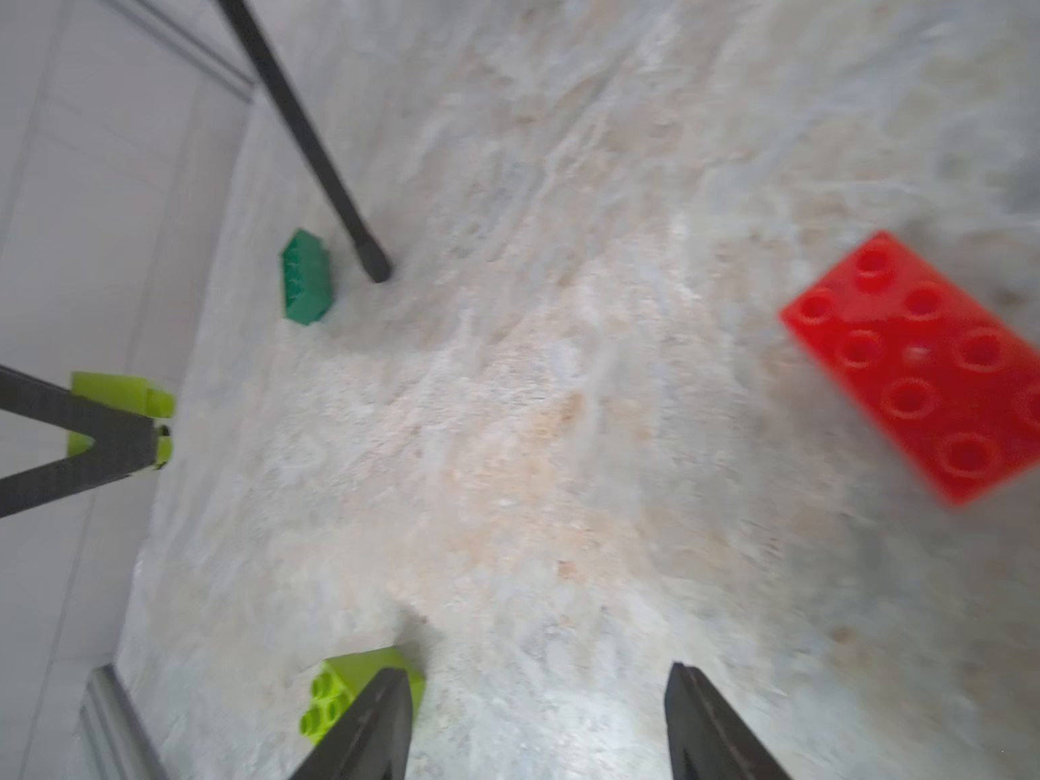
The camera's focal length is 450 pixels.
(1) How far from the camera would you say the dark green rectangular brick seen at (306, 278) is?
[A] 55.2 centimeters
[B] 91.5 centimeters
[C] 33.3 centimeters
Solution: C
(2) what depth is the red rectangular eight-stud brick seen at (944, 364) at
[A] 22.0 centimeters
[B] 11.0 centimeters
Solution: B
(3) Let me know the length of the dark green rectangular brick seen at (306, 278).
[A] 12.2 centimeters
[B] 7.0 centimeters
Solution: B
